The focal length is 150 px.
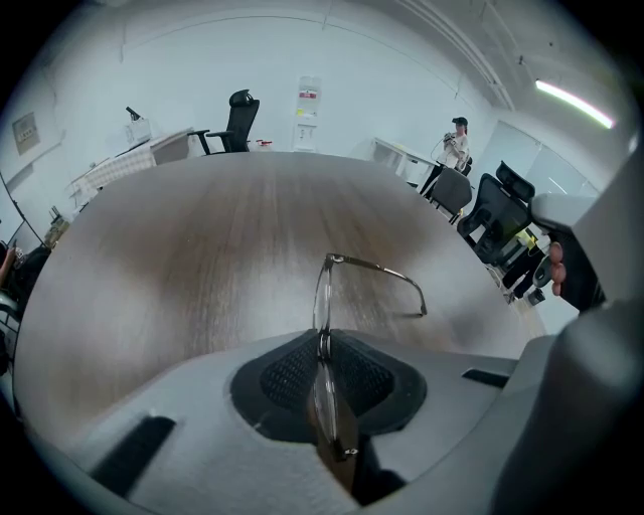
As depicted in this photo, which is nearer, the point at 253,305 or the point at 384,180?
the point at 253,305

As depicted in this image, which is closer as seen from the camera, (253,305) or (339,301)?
(253,305)

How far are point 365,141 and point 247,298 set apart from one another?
8.506 feet

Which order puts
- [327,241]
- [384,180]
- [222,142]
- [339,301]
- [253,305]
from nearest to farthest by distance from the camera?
[253,305]
[339,301]
[327,241]
[384,180]
[222,142]

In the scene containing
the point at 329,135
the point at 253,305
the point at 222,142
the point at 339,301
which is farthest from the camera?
the point at 329,135

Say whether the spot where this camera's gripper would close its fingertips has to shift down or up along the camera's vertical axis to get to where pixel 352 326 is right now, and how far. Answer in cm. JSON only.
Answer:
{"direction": "down", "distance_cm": 2.1}

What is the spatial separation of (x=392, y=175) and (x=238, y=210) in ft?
1.755

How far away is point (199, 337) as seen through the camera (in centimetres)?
11.1

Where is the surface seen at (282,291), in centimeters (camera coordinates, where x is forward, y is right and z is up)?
(16.0, -4.3, -3.9)

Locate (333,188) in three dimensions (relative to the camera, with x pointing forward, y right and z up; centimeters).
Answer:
(33.2, 2.6, 15.2)

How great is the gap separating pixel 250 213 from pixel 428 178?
254.9 centimetres

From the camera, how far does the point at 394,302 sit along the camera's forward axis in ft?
0.572

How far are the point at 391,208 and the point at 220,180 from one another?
396 millimetres

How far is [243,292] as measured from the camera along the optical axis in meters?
0.150

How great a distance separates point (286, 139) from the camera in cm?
167.0

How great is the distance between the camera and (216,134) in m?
0.849

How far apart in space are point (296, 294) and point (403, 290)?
0.457 feet

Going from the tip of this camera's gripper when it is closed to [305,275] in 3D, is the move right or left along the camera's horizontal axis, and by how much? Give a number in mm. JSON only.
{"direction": "left", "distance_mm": 28}

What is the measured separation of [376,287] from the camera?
0.606 feet

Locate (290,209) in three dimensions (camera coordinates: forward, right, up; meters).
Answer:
(0.253, -0.055, 0.078)

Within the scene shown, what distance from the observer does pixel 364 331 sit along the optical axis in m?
0.146

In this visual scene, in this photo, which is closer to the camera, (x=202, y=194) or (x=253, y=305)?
(x=253, y=305)

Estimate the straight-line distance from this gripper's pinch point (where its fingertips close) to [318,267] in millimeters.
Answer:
89

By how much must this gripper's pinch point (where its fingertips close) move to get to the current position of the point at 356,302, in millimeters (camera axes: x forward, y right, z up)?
(57, 31, -1)

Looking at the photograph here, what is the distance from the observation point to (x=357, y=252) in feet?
0.709

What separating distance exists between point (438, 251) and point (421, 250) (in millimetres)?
50

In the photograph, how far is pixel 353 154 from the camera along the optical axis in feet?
6.739
